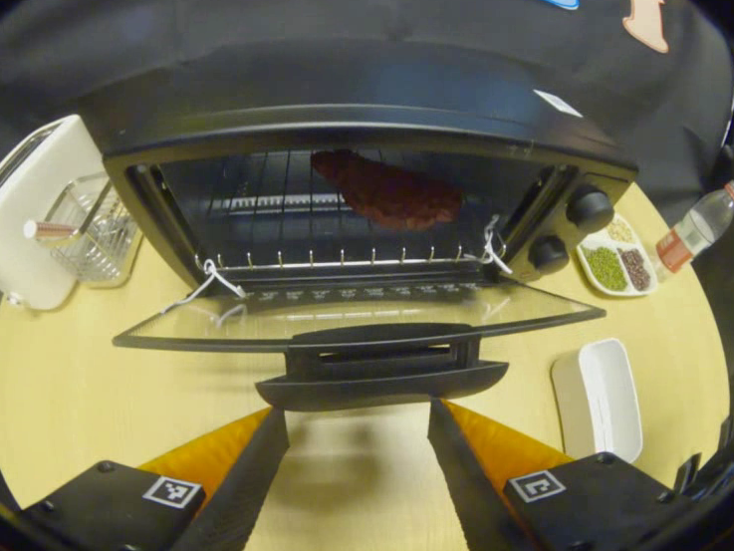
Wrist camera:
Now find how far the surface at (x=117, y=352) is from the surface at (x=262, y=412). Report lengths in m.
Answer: 0.209 metres
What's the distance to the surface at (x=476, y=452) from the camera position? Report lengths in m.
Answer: 0.097 metres
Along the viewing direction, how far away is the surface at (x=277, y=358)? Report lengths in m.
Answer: 0.246 metres
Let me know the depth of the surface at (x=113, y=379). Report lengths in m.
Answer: 0.212 metres
